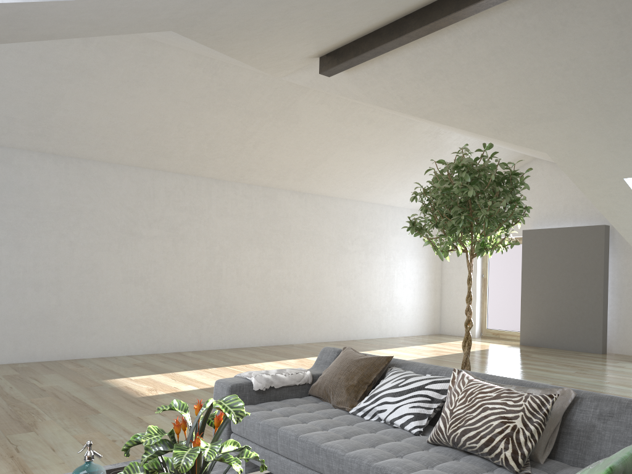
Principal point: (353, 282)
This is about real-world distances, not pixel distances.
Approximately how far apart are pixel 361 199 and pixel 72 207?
5285 mm

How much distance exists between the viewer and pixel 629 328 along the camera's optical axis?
943cm

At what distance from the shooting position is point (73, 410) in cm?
467

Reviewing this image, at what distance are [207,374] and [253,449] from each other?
3782 mm

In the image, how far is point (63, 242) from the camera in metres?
7.43

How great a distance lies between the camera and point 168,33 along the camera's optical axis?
396 cm

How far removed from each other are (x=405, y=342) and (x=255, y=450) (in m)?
7.87

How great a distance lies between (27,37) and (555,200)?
9415 millimetres

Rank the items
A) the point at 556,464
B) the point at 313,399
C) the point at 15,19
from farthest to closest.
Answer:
the point at 313,399, the point at 15,19, the point at 556,464

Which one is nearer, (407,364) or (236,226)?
(407,364)

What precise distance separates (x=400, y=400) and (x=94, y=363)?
570 centimetres

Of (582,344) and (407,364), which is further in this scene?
(582,344)

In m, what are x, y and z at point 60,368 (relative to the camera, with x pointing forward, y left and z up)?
(6.80, 3.65, -1.06)

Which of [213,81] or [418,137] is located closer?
[213,81]

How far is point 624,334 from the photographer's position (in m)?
9.51

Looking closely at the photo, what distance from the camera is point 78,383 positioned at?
5852 millimetres

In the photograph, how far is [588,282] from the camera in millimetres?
9673

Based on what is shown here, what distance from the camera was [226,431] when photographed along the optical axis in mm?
3209

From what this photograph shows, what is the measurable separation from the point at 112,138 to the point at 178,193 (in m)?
1.39

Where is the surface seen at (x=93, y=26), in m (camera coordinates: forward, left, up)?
(3.09, 1.47, 1.44)

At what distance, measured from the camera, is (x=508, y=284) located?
37.7ft

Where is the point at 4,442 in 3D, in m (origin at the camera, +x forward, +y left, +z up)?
(3.75, 2.40, -1.09)

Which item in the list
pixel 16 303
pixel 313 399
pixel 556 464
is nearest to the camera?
pixel 556 464
